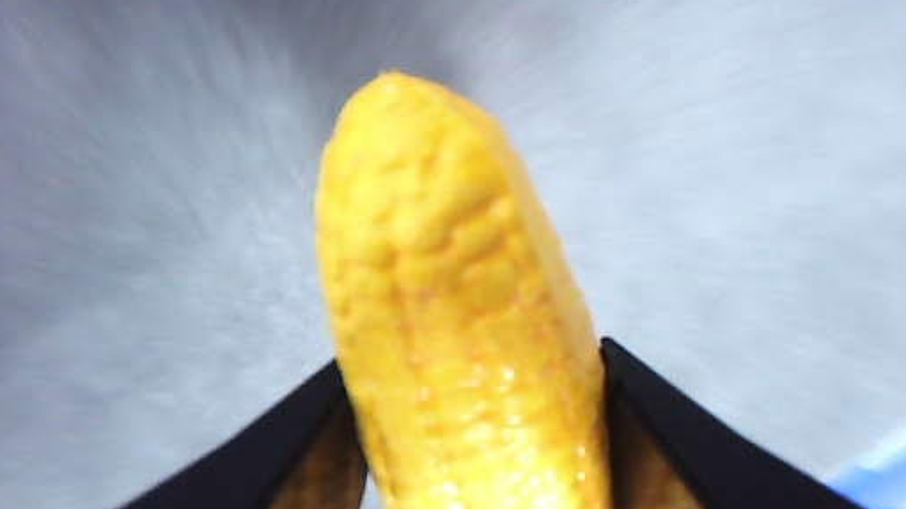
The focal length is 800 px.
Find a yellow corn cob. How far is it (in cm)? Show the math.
Position in the image: (468, 360)
Opposite edges: (350, 390), (590, 330)
Apparent span = sqrt((590 - 350)^2 + (390 - 330)^2) = 247 px
Actual span ≈ 3.4 cm
Distance = focal length * actual span / apparent span = 800 * 3.4 / 247 = 11.0 cm
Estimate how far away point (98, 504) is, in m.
0.215
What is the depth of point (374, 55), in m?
0.199
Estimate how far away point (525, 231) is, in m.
0.102
